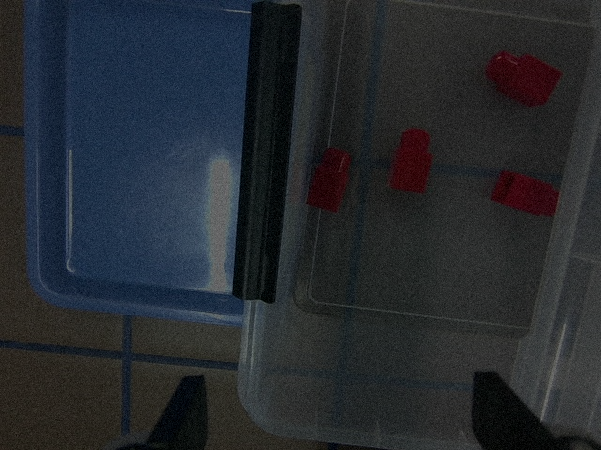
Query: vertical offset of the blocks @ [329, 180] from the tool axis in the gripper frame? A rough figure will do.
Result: 3 inches up.
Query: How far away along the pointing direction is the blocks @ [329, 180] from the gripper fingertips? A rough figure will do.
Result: 10 inches.
